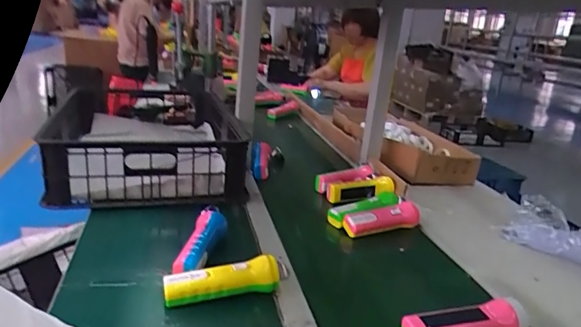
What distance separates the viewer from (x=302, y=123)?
1.83m

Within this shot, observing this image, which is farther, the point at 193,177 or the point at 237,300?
the point at 193,177

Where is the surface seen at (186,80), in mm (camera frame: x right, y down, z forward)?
(-348, -279, 1517)

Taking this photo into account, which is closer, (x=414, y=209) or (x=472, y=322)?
(x=472, y=322)

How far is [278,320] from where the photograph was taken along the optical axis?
60.4cm

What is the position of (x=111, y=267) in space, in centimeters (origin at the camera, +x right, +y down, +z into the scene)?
(-27.8, 16.2, 70.1)

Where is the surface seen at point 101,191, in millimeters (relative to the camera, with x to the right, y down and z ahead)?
(-368, 55, 881)

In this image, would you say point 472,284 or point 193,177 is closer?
point 472,284

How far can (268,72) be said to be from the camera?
2.91 m

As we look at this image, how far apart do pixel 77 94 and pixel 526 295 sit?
119.5cm

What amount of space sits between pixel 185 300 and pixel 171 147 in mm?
363

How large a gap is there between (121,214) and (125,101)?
2.331 ft

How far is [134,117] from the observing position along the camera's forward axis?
1470 millimetres

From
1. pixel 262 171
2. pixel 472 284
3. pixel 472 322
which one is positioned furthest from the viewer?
pixel 262 171

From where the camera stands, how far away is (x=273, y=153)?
1311 millimetres

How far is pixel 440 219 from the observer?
100.6 cm

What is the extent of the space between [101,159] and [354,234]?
1.660 feet

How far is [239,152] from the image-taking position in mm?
963

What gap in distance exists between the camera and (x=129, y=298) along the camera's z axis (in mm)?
660

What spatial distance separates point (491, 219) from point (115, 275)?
761 mm

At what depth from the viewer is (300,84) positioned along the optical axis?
2.64m

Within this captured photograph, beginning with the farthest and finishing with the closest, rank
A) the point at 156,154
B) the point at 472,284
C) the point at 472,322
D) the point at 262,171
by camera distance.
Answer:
the point at 262,171, the point at 156,154, the point at 472,284, the point at 472,322

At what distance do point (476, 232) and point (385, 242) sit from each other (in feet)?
0.62
